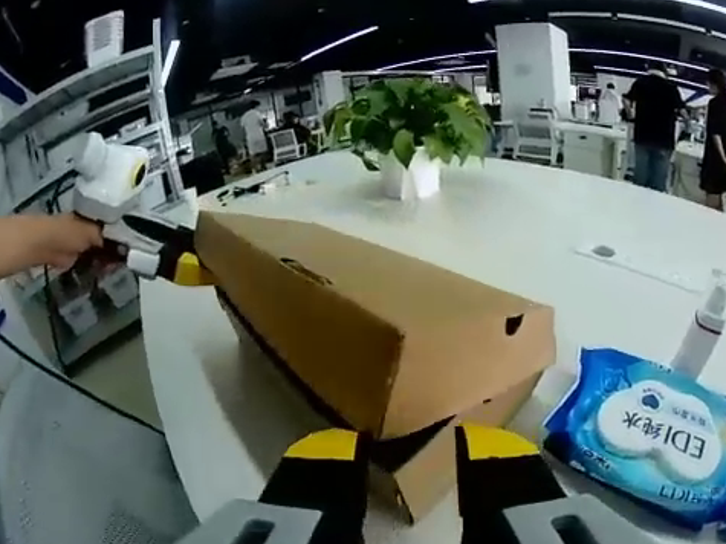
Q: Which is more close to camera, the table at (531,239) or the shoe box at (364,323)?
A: the shoe box
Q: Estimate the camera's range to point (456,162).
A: about 106.4 cm
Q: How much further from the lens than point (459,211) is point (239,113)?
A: about 521.9 cm
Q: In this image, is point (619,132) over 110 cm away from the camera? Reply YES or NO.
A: YES
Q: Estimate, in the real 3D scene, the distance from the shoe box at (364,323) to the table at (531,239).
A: about 46.2 cm
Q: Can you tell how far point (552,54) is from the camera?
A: about 360.7 cm
